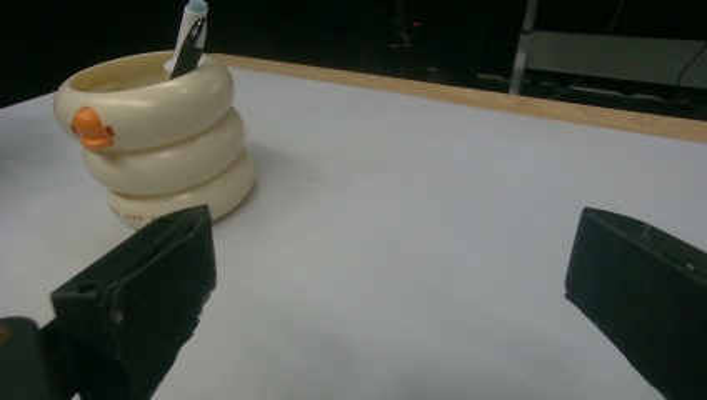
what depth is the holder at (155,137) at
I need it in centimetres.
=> 20 centimetres.
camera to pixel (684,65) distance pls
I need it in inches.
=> 50 inches.
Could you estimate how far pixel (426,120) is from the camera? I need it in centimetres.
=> 36 centimetres.
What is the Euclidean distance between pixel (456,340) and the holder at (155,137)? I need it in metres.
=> 0.19 metres.
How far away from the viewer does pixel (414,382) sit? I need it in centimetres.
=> 16 centimetres.
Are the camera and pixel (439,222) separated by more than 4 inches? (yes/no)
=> Yes.
